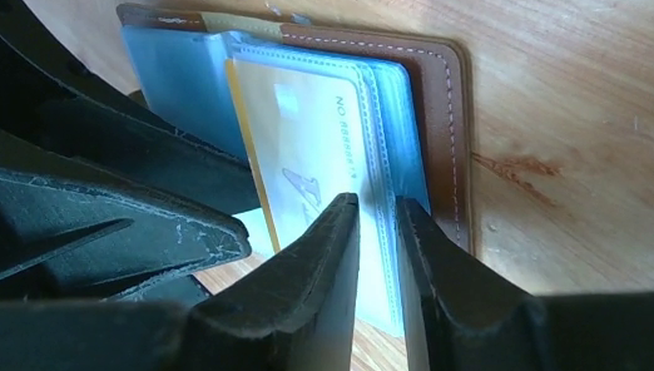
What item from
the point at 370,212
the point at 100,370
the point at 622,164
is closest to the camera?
the point at 100,370

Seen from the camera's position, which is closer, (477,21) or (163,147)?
(477,21)

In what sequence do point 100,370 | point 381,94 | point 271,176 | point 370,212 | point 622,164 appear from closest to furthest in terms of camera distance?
point 100,370
point 622,164
point 381,94
point 370,212
point 271,176

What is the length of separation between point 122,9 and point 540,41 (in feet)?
0.60

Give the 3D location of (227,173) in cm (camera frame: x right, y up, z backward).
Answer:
(-3.4, 0.5, -19.4)

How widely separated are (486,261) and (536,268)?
0.01 m

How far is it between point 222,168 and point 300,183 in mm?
37

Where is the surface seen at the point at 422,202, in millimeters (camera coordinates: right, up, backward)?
(25, -4, -140)

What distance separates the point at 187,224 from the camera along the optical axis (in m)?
0.17

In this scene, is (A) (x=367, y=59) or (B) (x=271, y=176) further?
(B) (x=271, y=176)

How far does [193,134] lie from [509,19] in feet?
0.47

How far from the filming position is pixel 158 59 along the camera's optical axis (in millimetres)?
209

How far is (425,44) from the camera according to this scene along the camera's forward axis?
12.1cm

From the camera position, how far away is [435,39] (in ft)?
0.39

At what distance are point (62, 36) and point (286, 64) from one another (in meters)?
0.22

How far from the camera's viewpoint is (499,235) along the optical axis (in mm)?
136

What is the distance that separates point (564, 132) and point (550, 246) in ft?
0.10

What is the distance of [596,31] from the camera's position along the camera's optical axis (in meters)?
0.09

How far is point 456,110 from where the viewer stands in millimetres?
123

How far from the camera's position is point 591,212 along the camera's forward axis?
0.367ft

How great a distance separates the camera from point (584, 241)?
0.12 metres

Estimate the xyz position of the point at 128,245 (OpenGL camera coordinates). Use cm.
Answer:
(-6.1, -1.8, -17.6)

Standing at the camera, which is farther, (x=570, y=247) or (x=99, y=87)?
(x=99, y=87)
